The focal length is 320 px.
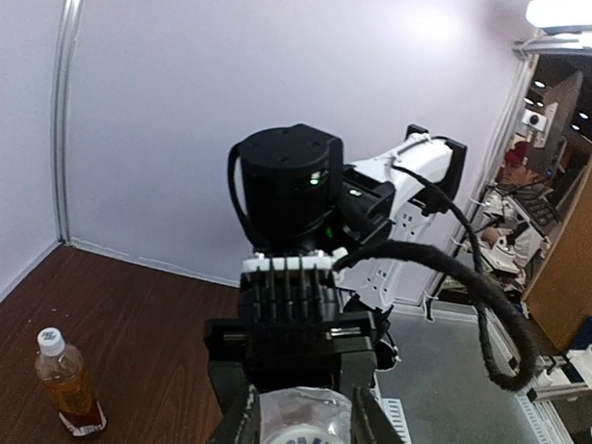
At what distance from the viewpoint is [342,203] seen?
0.244 meters

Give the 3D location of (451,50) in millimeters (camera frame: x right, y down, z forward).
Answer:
(328, -367, 570)

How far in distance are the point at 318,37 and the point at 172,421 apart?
0.725 metres

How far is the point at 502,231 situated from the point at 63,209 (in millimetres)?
1565

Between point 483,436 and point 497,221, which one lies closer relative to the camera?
point 483,436

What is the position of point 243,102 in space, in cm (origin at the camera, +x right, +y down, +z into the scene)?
(-10.9, -24.5, 63.1)

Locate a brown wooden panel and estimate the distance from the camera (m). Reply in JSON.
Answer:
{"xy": [574, 283], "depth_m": 1.946}

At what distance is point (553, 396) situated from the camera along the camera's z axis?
55.2 centimetres

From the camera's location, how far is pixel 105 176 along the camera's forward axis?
69.0 cm

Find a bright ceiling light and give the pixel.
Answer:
(563, 12)

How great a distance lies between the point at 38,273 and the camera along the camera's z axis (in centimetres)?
57.4

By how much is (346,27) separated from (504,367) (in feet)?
2.870

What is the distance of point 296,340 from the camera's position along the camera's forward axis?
0.166 meters

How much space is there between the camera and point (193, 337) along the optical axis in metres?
0.569

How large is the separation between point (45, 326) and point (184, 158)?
455 millimetres

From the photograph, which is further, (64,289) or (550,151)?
(64,289)

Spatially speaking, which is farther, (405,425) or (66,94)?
(66,94)

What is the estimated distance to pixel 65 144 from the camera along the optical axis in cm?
65.4

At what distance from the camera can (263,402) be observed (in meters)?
0.127
